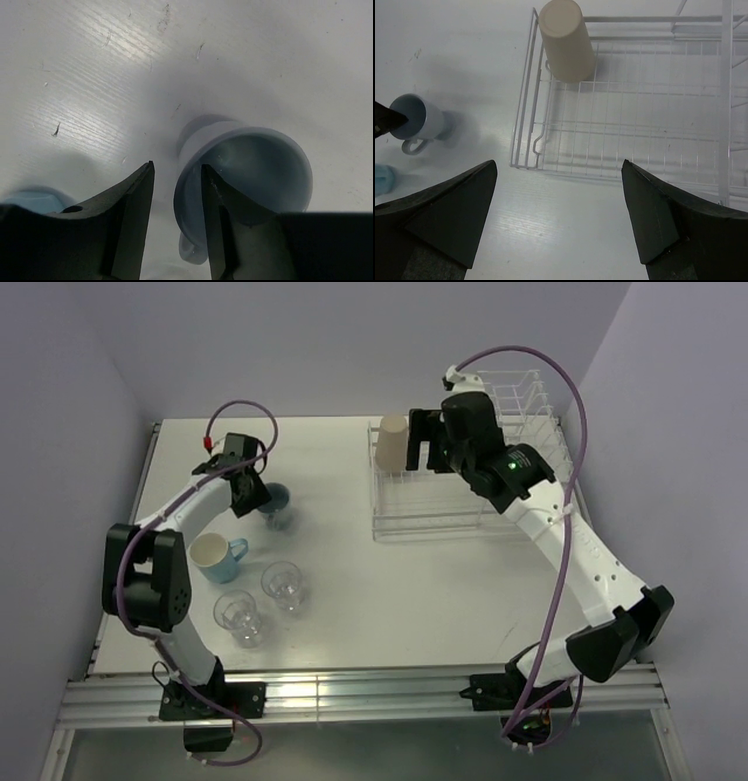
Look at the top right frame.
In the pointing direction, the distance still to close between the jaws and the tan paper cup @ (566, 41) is 22.8 cm.
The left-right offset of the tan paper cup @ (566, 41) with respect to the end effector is 0.4 cm to the right.
